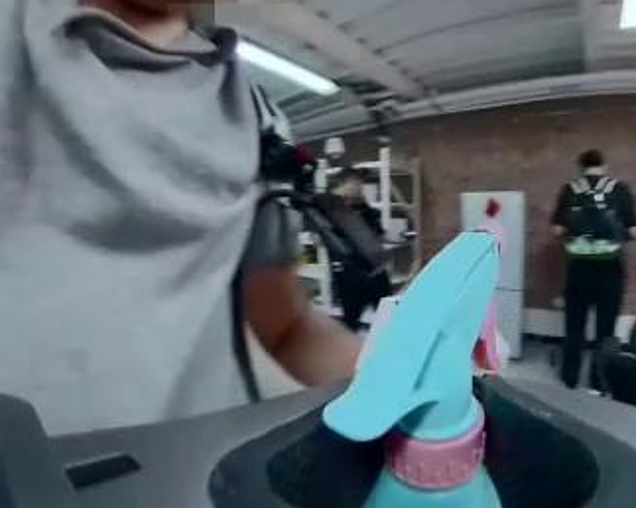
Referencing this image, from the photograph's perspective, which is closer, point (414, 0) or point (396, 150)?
point (414, 0)

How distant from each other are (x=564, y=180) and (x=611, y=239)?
1.116 metres

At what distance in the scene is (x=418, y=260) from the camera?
3388 millimetres

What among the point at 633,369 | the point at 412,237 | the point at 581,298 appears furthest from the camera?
the point at 412,237

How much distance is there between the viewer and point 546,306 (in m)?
2.347

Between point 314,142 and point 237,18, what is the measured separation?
2.521 m

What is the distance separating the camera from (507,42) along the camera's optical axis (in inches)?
74.21

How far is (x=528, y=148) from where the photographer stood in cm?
232.2

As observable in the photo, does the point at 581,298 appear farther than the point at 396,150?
No

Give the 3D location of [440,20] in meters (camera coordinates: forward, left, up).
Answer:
(1.842, -0.815, 1.872)

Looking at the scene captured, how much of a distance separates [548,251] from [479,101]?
5.508 ft

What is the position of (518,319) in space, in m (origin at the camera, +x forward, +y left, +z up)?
(2.092, -1.631, -0.601)

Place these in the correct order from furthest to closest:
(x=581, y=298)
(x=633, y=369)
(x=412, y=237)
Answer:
(x=412, y=237) → (x=581, y=298) → (x=633, y=369)

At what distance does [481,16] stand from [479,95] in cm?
79.5

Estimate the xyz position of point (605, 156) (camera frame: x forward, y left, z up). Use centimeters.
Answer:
(176.7, -252.9, 90.7)

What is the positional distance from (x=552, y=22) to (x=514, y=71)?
1196mm

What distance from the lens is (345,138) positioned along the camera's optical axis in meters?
4.137

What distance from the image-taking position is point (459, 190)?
2.944 metres

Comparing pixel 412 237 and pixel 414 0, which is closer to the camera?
pixel 414 0

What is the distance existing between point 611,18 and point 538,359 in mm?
2980

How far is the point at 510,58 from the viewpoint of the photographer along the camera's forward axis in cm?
208.3

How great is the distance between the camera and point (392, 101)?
3.043 m

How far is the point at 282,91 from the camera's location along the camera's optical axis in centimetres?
338.2
